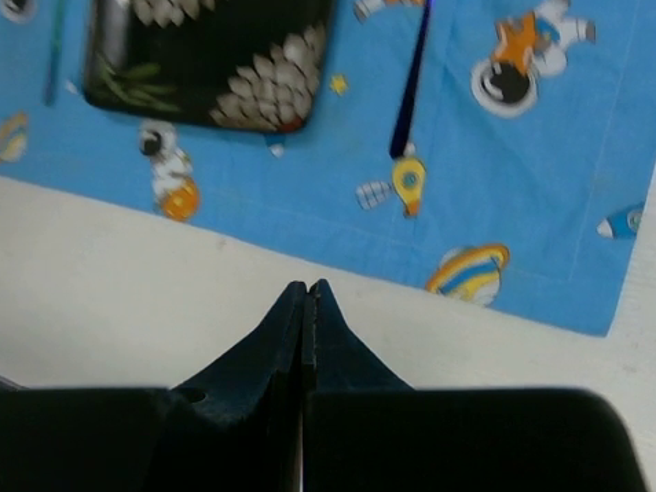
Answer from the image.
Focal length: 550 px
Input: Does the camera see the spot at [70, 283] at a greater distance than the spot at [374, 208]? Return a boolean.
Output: true
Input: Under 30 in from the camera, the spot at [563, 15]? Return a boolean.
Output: true
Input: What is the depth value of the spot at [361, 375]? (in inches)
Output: 3.3 in
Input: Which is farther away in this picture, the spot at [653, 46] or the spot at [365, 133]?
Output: the spot at [365, 133]
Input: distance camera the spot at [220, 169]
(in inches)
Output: 15.5 in
